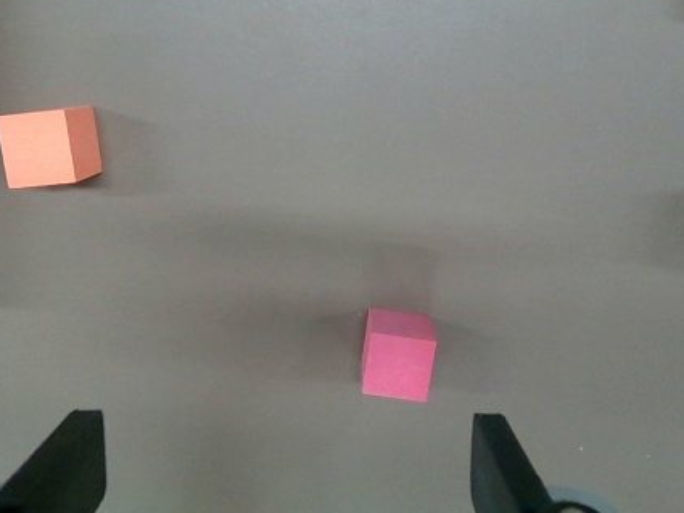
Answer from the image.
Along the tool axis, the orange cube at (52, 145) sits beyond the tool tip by 14.4 inches.
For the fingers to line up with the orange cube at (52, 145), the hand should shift 8.8 inches left.
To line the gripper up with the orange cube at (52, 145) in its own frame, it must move 2.7 inches up.
